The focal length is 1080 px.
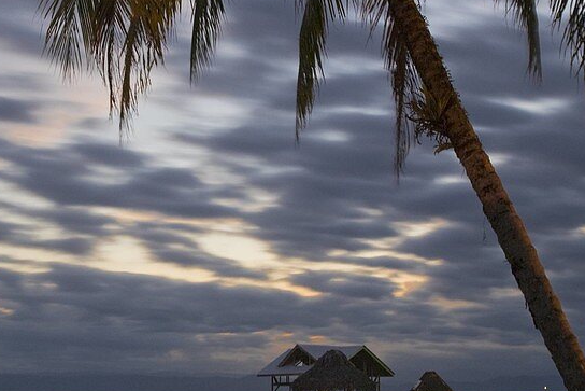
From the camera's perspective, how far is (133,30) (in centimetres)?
845

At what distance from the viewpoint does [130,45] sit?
335 inches

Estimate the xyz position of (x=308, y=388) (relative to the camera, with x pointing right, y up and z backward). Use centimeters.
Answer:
(61, -770, -4345)

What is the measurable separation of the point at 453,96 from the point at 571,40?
2.21 m

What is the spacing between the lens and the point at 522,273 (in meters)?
8.38

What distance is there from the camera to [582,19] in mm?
10162

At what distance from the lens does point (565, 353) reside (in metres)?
8.32

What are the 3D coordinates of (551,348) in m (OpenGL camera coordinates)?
(1.97, -1.17, -8.46)

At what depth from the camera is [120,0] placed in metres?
9.05

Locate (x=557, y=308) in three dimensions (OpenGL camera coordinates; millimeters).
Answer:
(1993, -855, -8381)

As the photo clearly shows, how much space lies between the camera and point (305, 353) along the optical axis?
163 feet

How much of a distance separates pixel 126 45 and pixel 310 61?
9.91ft

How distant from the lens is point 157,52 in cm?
886

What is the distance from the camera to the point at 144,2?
804cm
